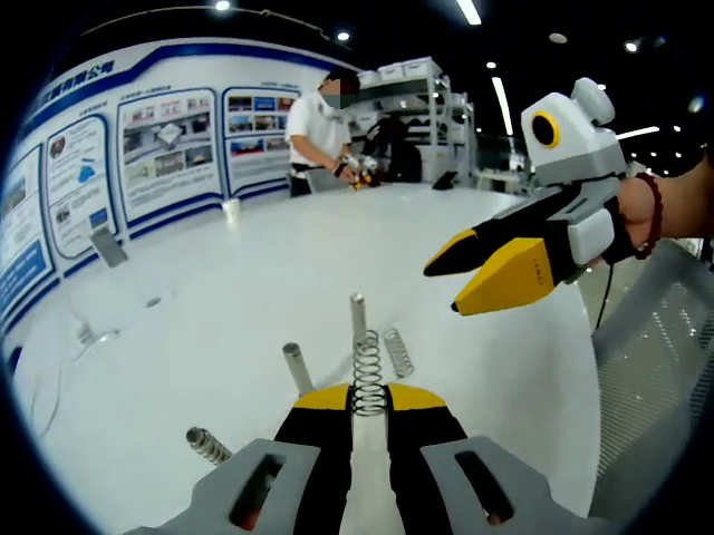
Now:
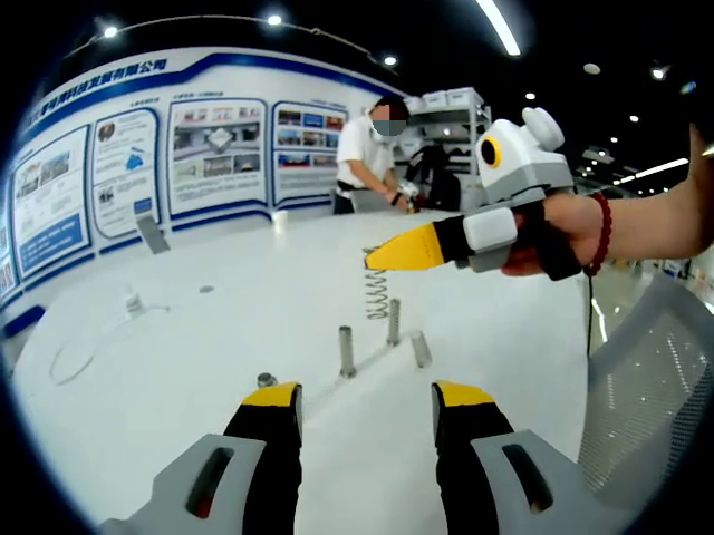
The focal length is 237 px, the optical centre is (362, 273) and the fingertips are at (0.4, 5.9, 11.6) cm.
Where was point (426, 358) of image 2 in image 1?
[406, 365]
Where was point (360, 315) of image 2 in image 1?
[322, 318]
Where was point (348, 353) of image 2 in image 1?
[303, 375]
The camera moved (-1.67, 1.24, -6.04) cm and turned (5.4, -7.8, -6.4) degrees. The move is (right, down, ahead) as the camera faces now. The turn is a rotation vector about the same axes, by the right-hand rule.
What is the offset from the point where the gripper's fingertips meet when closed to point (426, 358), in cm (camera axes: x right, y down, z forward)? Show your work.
Match in image 1: (406, 365)
Lens distortion: small
With the camera's turn undone = (406, 365) rotated by (-5.4, 7.8, 6.4) degrees = (430, 402)
Shift in y = 402 - 358 = 44 px
Pixels from centre = 402 - 273 = 129 px
Depth = (focal length * move down - pixels from centre * move ahead) / shift = (237 * 1.24 - 129 * (-6.04)) / 44 = (293.88 - (-779.16)) / 44 = 1073.04 / 44 = 24.4 cm
Right of the camera ~ 7.0 cm
Down from the camera ~ 9.4 cm
From the fingertips = (right, down, depth) - fingertips = (7.0, 9.4, 24.4) - (0.4, 5.9, 11.6) = (6.6, 3.5, 12.8) cm
Between the fingers? no
